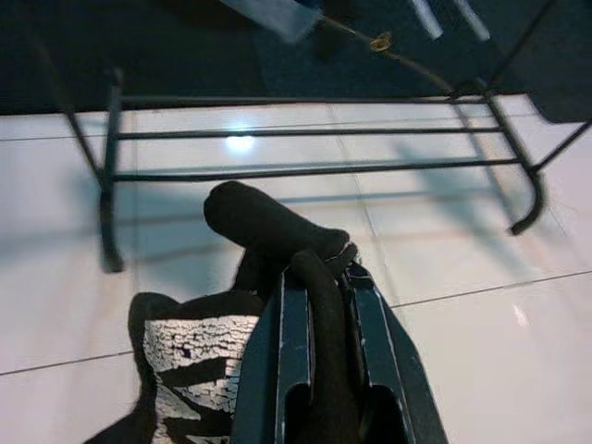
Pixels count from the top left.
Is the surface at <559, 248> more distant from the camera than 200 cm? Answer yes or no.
No
